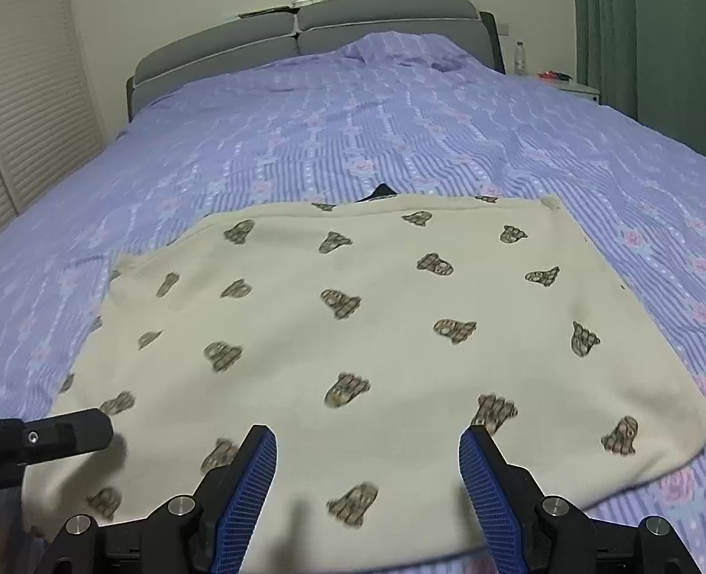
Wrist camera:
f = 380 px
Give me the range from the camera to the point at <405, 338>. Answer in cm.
19.1 cm
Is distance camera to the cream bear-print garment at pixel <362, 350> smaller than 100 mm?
no
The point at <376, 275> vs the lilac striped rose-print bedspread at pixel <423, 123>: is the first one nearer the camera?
yes
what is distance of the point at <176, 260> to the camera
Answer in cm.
25.2 cm
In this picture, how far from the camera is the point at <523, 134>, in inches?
16.2 in
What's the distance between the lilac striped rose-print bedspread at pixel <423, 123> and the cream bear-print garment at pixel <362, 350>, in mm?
391 mm
